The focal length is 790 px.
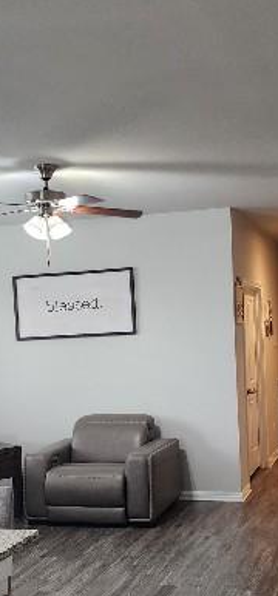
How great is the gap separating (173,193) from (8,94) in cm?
268

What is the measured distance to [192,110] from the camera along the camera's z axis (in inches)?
153

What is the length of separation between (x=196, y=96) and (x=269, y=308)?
569 cm

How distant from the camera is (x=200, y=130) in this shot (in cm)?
423

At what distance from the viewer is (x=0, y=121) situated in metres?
3.95

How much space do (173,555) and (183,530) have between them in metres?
0.68

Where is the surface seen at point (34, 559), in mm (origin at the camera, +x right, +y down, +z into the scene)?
(-715, 1797, 5368)

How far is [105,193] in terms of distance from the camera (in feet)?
19.9

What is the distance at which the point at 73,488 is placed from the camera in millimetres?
6276

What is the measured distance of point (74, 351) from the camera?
7423mm

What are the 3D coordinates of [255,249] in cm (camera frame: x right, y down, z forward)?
(121, -50, 821)

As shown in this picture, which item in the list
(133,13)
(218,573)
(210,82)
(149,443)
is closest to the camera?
(133,13)

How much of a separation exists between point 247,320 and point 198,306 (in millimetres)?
845

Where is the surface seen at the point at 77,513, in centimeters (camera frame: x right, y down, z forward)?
(-49, 173, 629)

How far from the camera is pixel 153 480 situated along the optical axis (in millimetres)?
6110

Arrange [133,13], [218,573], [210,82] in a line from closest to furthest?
[133,13] < [210,82] < [218,573]

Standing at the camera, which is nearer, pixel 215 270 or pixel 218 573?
pixel 218 573

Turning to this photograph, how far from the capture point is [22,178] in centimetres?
530

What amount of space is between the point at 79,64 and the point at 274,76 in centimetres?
85

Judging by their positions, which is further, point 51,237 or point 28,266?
point 28,266

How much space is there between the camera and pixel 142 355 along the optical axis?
23.6ft

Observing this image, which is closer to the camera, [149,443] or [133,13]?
[133,13]

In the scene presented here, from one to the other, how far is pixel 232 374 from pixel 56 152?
2998 millimetres
